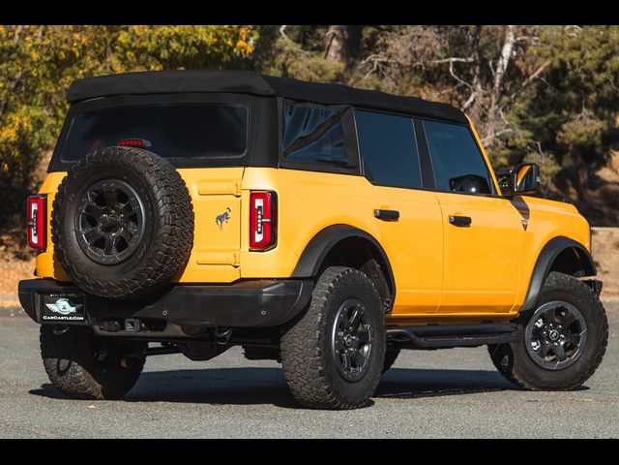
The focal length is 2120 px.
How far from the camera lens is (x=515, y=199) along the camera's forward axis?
17.1 meters

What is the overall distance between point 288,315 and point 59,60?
29235 mm

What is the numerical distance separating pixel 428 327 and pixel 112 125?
2.88 metres

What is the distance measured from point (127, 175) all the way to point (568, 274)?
601cm

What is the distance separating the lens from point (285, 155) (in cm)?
1361

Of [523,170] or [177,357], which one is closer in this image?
[523,170]

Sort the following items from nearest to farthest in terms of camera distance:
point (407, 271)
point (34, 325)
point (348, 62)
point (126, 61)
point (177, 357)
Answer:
1. point (407, 271)
2. point (177, 357)
3. point (34, 325)
4. point (126, 61)
5. point (348, 62)

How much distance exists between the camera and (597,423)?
13100 mm

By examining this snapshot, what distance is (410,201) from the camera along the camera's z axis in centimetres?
1506

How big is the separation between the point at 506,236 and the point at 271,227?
382 centimetres

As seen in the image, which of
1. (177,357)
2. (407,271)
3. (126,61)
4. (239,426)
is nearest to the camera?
(239,426)

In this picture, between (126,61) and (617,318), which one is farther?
(126,61)

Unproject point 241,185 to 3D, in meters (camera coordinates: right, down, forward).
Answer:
(-0.42, -0.29, 13.14)

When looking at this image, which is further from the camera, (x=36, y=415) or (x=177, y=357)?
(x=177, y=357)

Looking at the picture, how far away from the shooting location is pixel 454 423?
505 inches

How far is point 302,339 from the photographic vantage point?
43.8 feet

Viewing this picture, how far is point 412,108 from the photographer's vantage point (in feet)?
51.7

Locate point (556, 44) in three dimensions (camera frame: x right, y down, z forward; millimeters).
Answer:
(5655, -4305, 48502)

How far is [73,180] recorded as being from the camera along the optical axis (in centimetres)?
1334

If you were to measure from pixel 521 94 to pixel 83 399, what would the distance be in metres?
38.9

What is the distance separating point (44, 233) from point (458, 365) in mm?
8048

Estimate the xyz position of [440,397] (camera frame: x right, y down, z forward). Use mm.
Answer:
(976, 1228, 15783)

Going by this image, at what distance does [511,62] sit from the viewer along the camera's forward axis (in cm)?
5313
